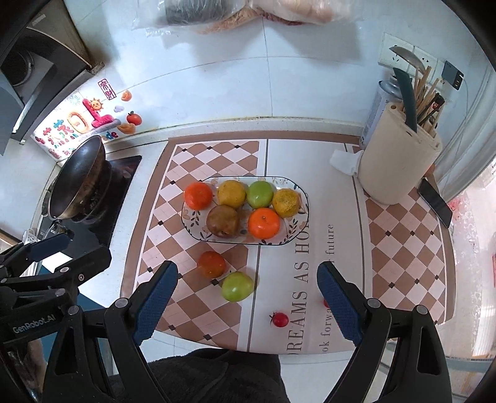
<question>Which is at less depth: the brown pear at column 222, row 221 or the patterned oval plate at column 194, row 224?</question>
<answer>The brown pear.</answer>
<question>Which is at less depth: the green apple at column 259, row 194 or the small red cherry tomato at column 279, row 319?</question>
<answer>The small red cherry tomato.</answer>
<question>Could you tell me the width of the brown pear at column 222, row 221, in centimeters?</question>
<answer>About 6 cm.</answer>
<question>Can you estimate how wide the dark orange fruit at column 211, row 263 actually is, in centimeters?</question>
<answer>About 6 cm.</answer>
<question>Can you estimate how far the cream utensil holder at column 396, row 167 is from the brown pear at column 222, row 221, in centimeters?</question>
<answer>About 36 cm.</answer>
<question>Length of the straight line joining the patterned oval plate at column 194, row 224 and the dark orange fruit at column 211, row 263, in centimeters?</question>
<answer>About 11 cm.</answer>
